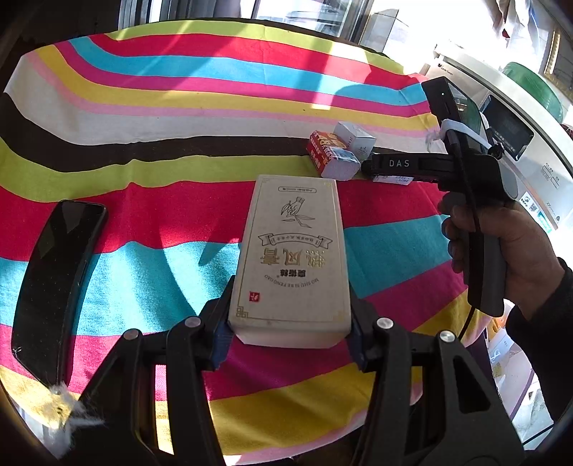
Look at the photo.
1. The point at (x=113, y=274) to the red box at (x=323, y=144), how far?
8.8 in.
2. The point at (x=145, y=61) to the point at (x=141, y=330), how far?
16.0 in.
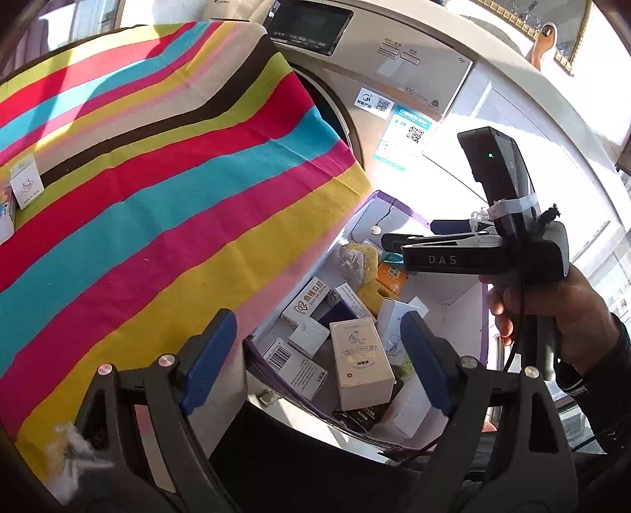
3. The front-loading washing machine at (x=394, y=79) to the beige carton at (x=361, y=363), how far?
15.8 in.
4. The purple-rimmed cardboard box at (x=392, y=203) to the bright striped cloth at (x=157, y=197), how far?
12.6 in.
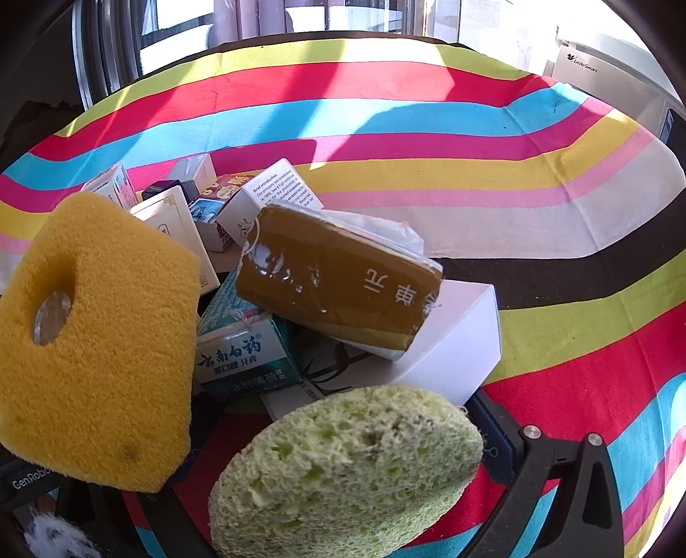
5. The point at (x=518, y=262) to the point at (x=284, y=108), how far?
11.4 in.
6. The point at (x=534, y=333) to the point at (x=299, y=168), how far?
9.6 in.
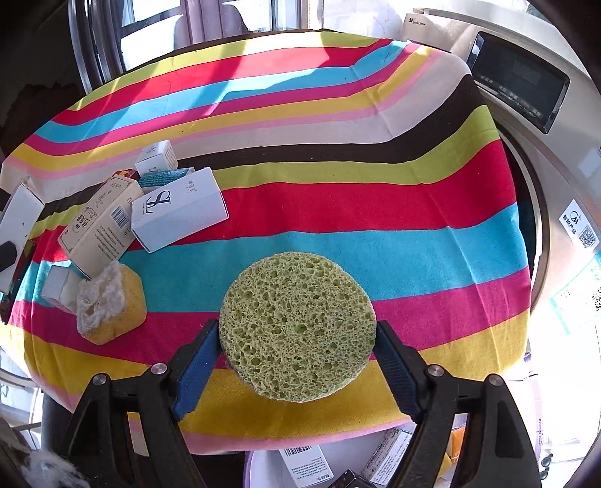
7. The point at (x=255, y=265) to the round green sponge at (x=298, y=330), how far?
1.6 in.
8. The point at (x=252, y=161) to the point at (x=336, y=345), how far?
8.9 in.
